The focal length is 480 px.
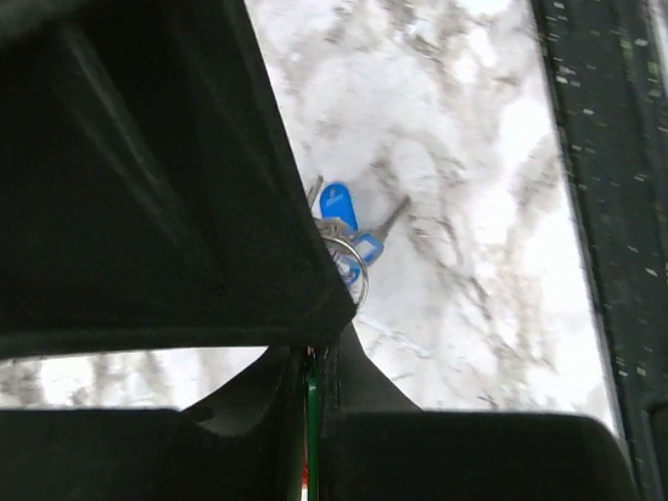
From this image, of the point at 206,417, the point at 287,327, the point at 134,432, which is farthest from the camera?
the point at 287,327

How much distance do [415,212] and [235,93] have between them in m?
0.24

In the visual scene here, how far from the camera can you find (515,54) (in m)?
0.30

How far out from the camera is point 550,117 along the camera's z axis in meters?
0.30

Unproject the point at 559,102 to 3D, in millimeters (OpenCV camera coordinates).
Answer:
(142, -93, 300)

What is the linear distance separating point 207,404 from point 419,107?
267 mm

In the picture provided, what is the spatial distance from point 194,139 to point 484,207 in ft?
0.84

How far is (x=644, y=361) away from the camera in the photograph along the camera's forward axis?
0.981ft

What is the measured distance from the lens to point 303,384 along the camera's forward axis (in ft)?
0.32

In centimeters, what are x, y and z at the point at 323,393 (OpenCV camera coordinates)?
(-0.2, 2.6, 8.6)

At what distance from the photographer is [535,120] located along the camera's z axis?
0.988 feet

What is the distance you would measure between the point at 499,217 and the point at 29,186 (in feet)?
0.92

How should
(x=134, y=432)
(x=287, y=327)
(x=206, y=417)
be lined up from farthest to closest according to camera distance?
(x=287, y=327) > (x=206, y=417) > (x=134, y=432)

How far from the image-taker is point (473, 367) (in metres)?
0.31

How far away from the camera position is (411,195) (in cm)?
30.9

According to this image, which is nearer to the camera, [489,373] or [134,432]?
[134,432]

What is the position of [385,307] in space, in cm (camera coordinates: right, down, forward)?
(3.4, 3.7, 31.2)

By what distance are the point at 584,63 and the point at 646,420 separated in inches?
9.14

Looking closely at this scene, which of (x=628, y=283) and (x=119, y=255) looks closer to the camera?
(x=119, y=255)

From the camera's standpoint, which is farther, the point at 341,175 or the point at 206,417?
the point at 341,175

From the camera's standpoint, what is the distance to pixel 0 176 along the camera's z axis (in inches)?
2.45

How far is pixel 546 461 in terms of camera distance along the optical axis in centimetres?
3.1
